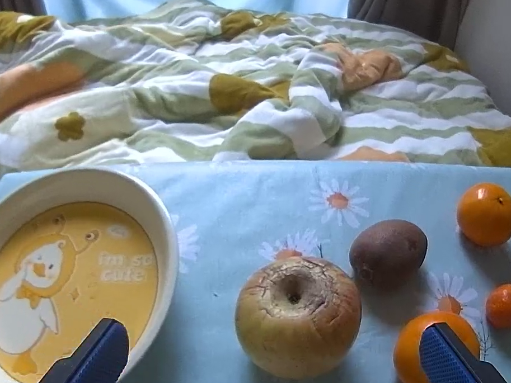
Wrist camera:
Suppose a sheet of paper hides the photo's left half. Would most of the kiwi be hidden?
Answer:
No.
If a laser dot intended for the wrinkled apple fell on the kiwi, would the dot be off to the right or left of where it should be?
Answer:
Right.
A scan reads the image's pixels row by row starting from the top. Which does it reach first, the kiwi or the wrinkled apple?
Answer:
The kiwi.
